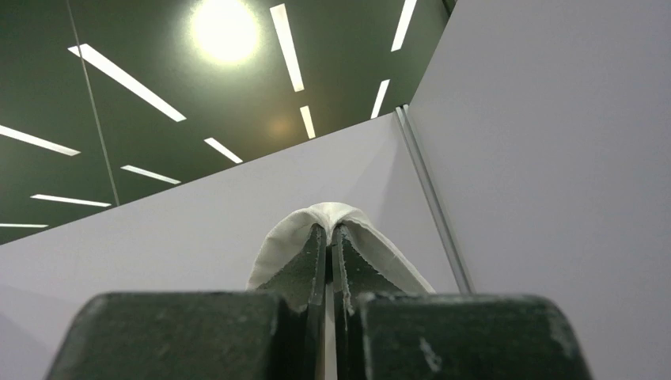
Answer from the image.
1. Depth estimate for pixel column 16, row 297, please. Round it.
It's roughly 86 cm from the lens.
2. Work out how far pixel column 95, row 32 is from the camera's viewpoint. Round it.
Its depth is about 194 cm.
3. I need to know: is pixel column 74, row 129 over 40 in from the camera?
yes
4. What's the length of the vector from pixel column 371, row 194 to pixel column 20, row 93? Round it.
Looks like 244 cm.
